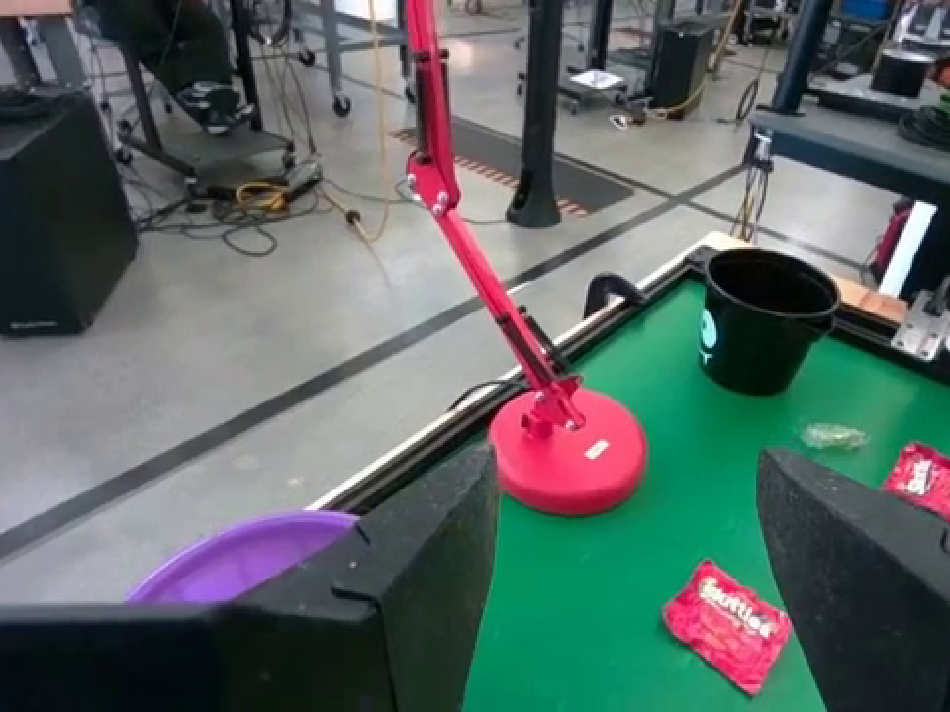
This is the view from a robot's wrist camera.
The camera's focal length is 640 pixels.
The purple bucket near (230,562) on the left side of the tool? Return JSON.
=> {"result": true}
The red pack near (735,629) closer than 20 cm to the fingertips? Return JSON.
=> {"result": false}
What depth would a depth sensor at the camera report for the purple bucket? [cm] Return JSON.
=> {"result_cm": 34.8}
